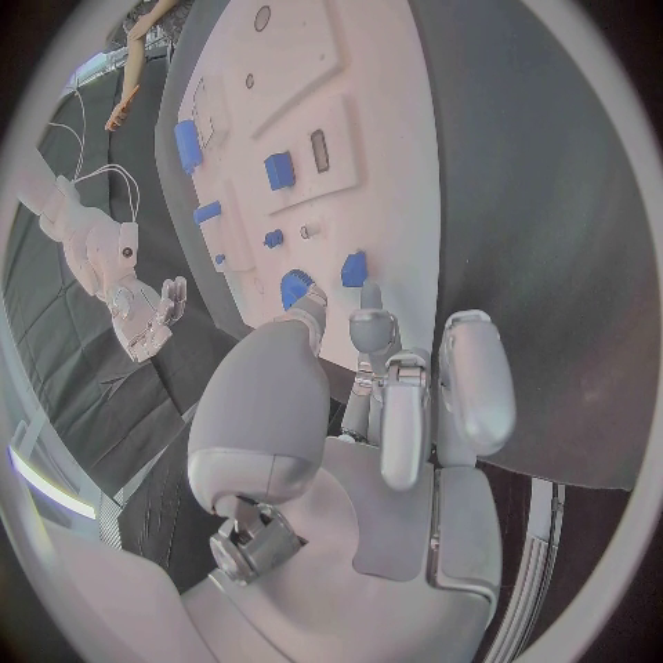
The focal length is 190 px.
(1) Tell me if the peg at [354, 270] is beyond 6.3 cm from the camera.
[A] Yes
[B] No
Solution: A
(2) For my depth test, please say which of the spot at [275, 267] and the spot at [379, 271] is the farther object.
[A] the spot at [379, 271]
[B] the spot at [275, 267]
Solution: B
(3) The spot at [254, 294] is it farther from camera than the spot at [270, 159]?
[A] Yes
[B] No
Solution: A
